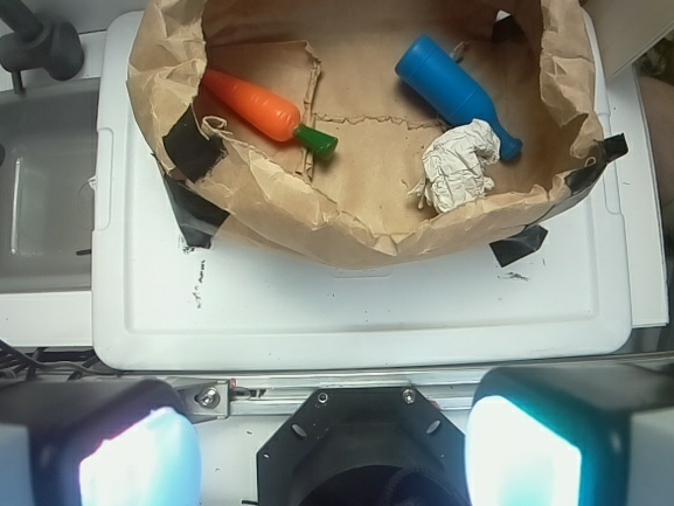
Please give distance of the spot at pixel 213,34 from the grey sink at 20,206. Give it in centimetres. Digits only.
27.2
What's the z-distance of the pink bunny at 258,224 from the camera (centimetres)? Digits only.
can't see any pink bunny
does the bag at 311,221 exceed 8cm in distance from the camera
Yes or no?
yes
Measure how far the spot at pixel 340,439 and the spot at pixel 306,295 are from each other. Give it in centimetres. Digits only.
10.4
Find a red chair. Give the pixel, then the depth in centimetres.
no red chair in this image
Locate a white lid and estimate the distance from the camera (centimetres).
345,305, 28.8cm
